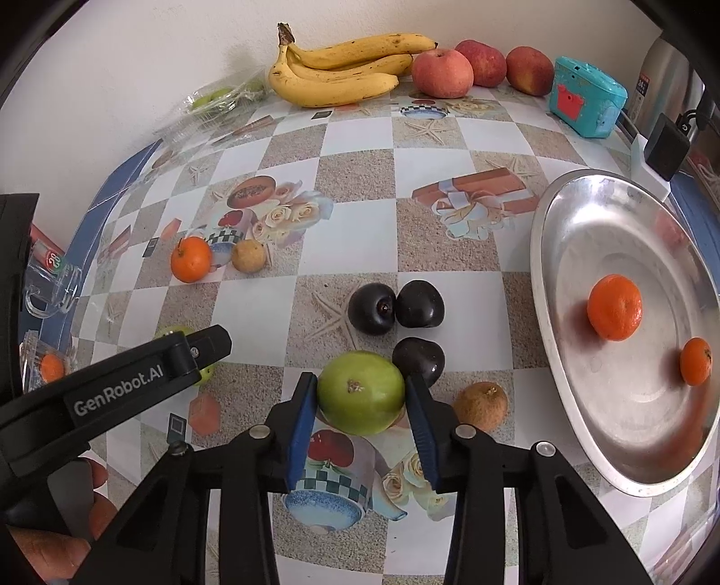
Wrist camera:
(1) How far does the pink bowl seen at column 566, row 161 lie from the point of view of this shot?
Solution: No pink bowl visible.
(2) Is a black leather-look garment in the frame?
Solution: No.
